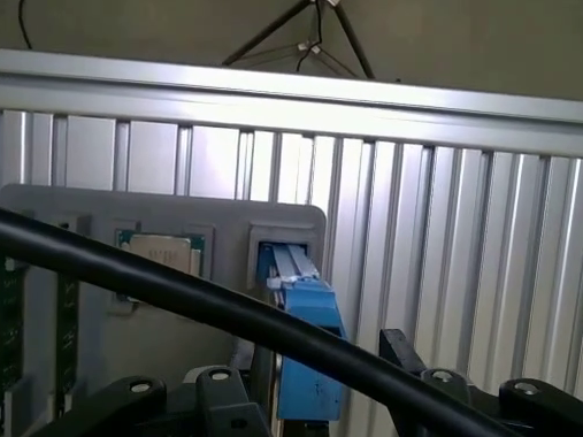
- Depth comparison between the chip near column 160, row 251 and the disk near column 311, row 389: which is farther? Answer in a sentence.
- The chip lies farther out.
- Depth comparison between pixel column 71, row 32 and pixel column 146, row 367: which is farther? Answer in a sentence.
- Pixel column 71, row 32 lies farther out.
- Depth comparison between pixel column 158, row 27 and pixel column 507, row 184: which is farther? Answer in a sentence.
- Pixel column 158, row 27 lies farther out.
